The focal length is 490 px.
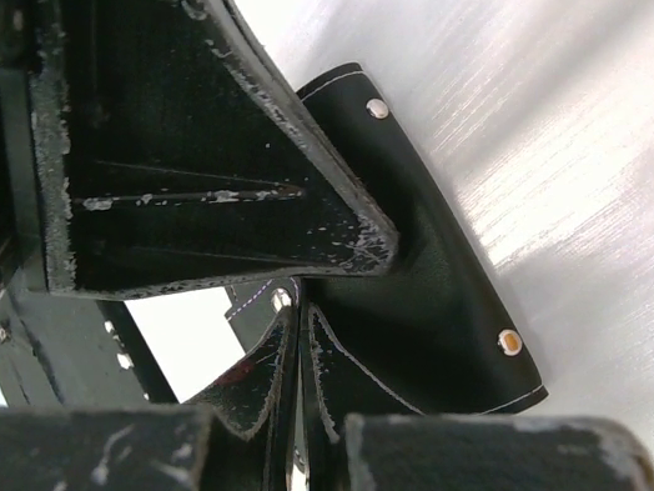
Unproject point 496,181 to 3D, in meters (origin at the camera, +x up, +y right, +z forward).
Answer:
(0.017, 0.045, 0.131)

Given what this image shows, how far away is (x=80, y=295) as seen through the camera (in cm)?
10.2

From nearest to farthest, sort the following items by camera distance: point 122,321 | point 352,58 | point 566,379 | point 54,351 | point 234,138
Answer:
point 234,138, point 566,379, point 352,58, point 122,321, point 54,351

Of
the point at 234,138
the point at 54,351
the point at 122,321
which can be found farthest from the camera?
the point at 54,351

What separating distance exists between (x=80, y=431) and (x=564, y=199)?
0.120 metres

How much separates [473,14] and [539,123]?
1.36 inches

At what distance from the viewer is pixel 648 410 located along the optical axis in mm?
116

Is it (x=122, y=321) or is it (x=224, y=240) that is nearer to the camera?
(x=224, y=240)

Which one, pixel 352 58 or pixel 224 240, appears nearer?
pixel 224 240

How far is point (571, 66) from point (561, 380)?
0.256 ft

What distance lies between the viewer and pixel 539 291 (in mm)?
127

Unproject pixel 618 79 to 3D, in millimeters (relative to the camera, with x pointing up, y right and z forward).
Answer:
(39, 68, 115)

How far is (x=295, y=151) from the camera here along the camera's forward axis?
0.346 feet

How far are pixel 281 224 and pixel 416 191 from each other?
4.0 centimetres

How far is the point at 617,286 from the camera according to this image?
0.118 metres

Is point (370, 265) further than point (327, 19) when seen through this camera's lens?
No

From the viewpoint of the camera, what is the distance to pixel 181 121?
94 millimetres

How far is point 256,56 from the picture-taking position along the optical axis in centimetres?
9.7

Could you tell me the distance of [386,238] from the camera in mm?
126

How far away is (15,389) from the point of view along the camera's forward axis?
0.273 metres

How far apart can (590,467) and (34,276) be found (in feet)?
0.328

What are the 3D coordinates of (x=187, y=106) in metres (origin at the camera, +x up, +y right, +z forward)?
(0.027, -0.027, 0.093)
